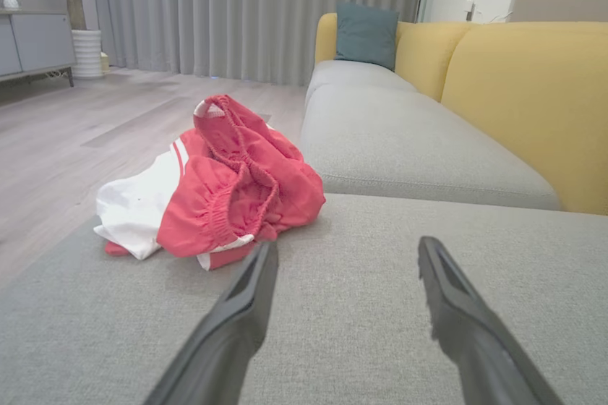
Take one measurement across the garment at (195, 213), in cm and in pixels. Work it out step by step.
Real size: about 19.2 cm
Endpoints: (142, 259), (284, 138)
Size in the image = sqrt((284 - 142)^2 + (259 - 138)^2) = 187 px
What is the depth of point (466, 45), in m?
1.40
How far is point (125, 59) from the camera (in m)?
3.41
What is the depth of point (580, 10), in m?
1.21
